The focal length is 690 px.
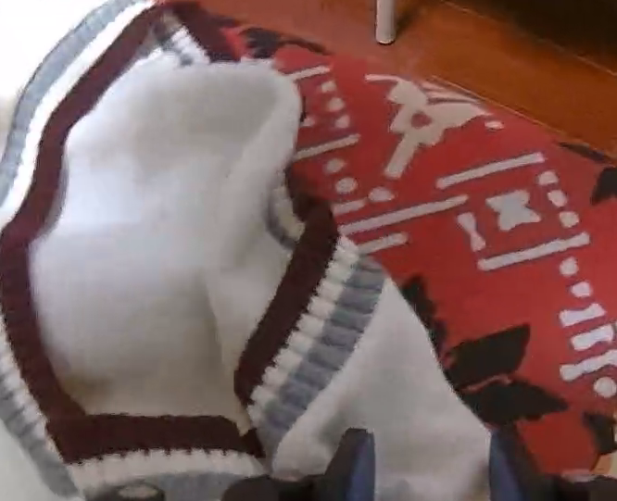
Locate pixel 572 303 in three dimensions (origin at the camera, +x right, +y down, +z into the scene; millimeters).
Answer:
(78, 16, 195)

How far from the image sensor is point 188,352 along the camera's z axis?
0.19 meters

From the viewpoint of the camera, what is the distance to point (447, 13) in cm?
87.7

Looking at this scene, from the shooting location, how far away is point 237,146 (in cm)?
20.3

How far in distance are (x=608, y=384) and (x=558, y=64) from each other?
0.73 metres

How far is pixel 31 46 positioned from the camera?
23.7 cm

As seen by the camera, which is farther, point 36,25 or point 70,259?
point 36,25

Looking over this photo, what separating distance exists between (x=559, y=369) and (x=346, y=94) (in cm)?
11.7

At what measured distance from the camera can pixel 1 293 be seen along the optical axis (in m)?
0.18

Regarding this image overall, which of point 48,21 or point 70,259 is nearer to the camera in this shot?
point 70,259

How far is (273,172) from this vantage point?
0.19 m

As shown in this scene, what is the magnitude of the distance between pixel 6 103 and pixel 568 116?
2.334ft

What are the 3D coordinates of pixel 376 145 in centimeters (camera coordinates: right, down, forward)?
(2.2, -3.5, 22.6)

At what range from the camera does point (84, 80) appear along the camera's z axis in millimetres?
234

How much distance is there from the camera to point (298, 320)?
0.17 m

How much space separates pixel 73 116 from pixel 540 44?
75.2 centimetres

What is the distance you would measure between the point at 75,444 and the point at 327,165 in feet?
0.39

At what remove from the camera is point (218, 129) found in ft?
0.68

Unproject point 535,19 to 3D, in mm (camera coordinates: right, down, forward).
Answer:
(295, -315, 855)

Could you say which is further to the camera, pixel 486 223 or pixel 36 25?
pixel 36 25

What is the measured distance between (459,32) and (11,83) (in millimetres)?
735
